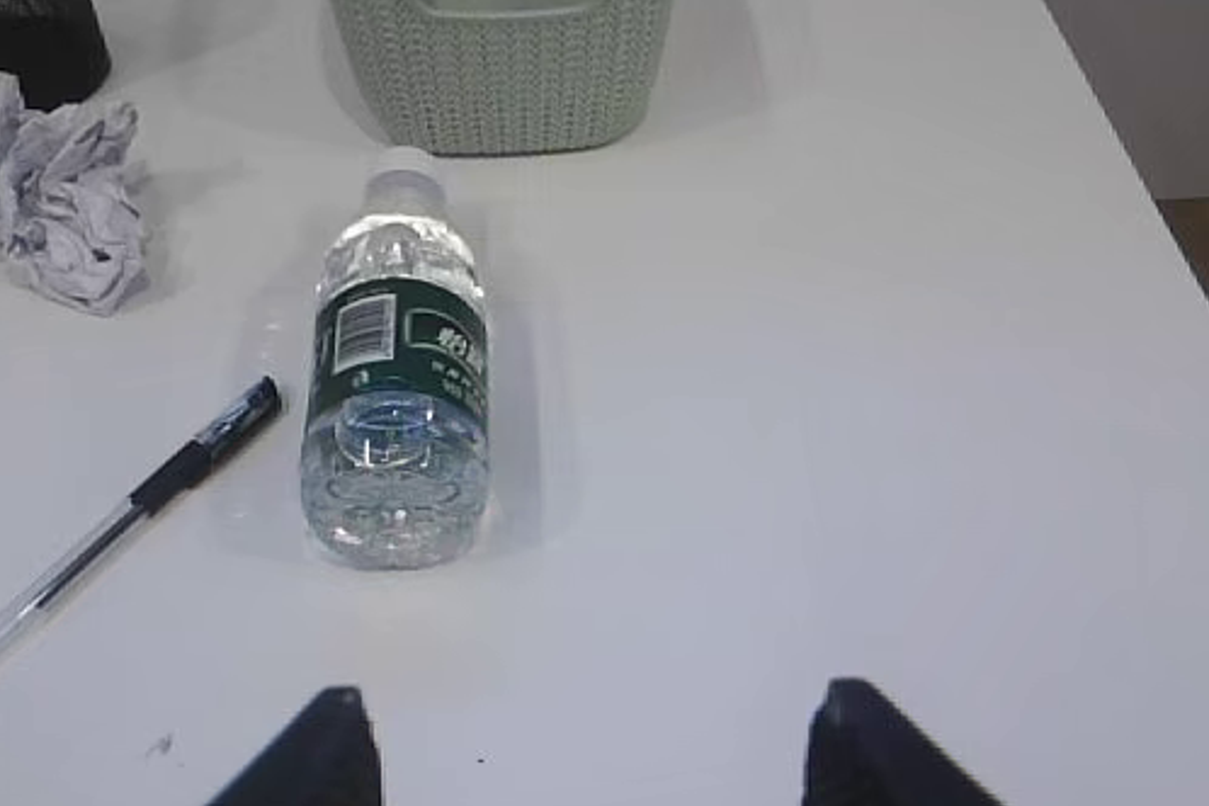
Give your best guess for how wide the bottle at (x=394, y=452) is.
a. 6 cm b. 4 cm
a
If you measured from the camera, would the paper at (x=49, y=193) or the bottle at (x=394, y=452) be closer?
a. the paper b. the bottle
b
